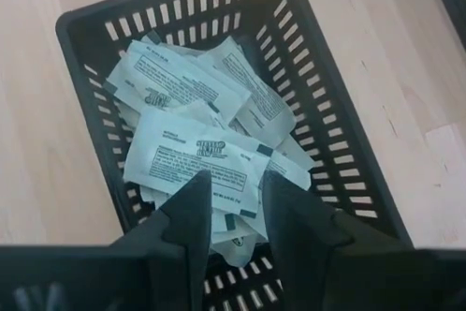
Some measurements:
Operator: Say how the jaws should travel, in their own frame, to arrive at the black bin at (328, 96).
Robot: Right by 4.8 centimeters, up by 2.6 centimeters, forward by 4.8 centimeters
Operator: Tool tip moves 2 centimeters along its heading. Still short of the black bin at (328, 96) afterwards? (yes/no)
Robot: Yes
